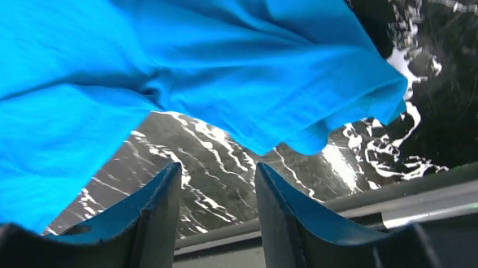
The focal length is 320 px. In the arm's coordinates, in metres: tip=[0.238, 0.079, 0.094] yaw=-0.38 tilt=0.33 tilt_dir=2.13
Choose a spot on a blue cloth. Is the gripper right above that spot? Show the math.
Blue cloth: at (92, 29)
Where the gripper would land: (251, 81)
Gap right in the picture ≈ -0.109 m
Gap up in the picture ≈ 0.028 m
Picture right, in the arm's axes = (cos(yaw), sin(yaw)) = (cos(-0.38), sin(-0.38)) = (0.929, -0.371)
Picture up, in the arm's axes = (-sin(yaw), cos(yaw)) = (0.371, 0.929)
Move = gap right × picture right + gap up × picture up = -0.109 × (0.929, -0.371) + 0.028 × (0.371, 0.929) = (-0.091, 0.066) m
Target = tip + move = (0.238, 0.079) + (-0.091, 0.066) = (0.147, 0.145) m
Length of the move = √((-0.091)² + 0.066²) = 0.112 m
Lined up (within 0.02 m)? 0.112 ≥ 0.02, so no
